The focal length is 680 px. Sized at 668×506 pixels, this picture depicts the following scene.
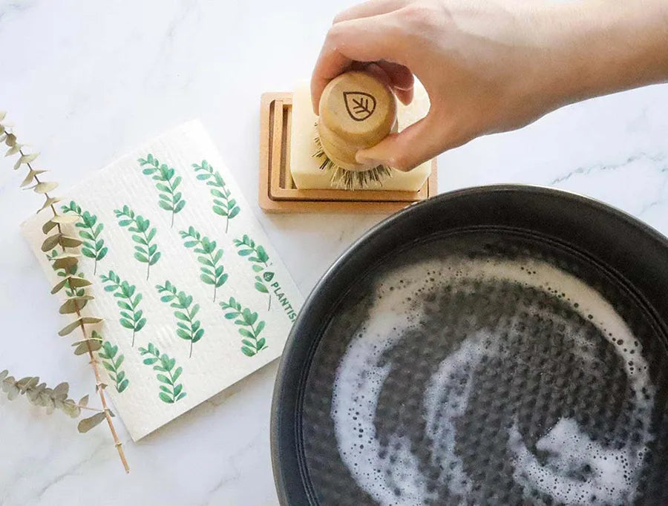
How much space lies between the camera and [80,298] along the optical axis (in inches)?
22.0

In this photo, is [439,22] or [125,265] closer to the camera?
[439,22]

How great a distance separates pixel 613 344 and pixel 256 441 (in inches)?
11.6

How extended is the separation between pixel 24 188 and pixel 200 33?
0.66ft

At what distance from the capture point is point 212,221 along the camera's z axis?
0.58 m

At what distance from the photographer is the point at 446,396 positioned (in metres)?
0.53

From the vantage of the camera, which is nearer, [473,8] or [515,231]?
[473,8]

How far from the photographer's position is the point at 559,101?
44 centimetres

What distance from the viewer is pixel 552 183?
59 centimetres

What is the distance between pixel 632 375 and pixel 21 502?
0.50 metres

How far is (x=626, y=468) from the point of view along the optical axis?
517 millimetres

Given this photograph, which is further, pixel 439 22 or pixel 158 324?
pixel 158 324

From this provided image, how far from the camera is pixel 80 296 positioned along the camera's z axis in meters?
0.56

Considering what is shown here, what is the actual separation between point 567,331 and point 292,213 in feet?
0.79

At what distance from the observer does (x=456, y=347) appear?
0.53m

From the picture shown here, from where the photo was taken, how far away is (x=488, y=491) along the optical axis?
519 mm

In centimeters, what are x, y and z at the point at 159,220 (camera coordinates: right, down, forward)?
(-15, -3, 58)

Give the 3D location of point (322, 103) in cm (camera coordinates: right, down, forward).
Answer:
(-1, -10, 44)

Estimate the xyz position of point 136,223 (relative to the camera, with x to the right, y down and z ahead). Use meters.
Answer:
(-0.17, -0.02, 0.58)

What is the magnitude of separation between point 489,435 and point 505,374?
0.16 ft

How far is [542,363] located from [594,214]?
12 centimetres
